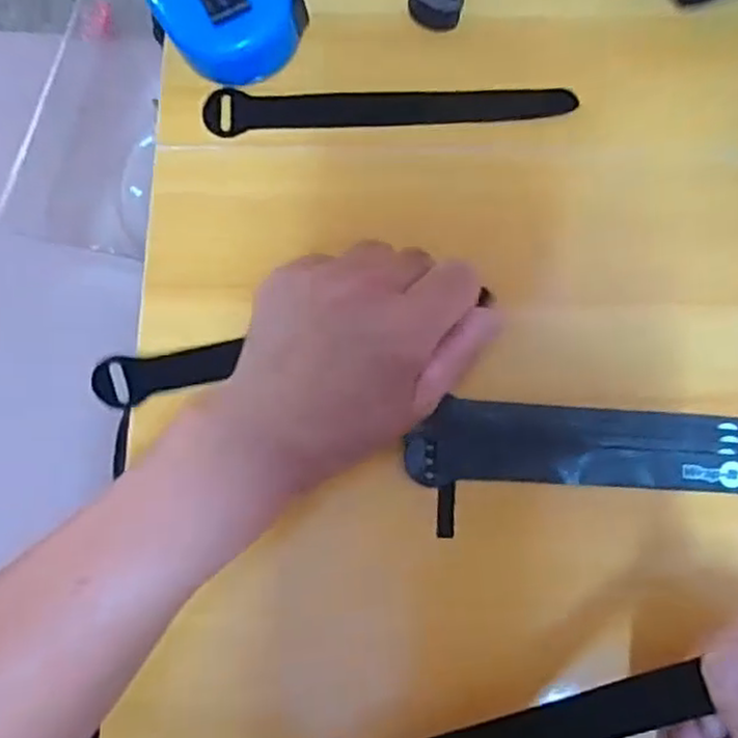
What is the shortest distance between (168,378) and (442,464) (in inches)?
5.76

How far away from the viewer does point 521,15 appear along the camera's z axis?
39.6cm

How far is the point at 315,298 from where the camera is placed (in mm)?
309

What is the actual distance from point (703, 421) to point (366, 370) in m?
0.17

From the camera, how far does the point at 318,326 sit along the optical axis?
0.31 metres

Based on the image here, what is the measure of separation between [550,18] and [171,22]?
0.665ft

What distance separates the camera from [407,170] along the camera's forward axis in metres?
0.40

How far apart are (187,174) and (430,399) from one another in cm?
18.0

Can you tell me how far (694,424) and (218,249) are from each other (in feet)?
0.85

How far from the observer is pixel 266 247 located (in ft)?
1.31

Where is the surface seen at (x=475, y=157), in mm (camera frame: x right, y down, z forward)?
(63, -121, 402)

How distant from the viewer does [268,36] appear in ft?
1.27

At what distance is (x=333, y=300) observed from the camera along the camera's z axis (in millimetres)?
307

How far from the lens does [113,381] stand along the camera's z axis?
15.04 inches

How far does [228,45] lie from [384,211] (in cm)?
11.6

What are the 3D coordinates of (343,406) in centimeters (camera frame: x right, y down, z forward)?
(-0.8, 1.5, 31.4)

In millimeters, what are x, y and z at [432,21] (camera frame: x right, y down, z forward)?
(37, -192, 389)

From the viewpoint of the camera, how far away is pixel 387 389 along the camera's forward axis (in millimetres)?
315
